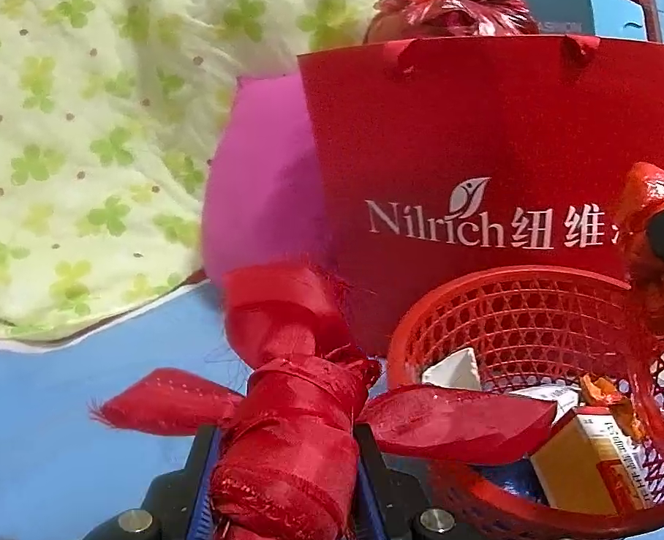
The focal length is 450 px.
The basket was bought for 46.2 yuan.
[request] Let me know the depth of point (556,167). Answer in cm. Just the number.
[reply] 30.6
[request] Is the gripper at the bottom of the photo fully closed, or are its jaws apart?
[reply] Jaws apart, around a red item
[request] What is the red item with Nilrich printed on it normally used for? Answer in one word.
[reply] Carrying
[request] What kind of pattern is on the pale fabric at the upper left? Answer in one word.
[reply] Floral
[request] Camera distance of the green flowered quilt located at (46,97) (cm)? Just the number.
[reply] 81.9
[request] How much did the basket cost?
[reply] 46.2 yuan
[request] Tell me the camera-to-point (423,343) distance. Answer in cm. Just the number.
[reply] 30.4
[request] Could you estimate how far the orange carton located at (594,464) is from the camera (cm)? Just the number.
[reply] 20.5
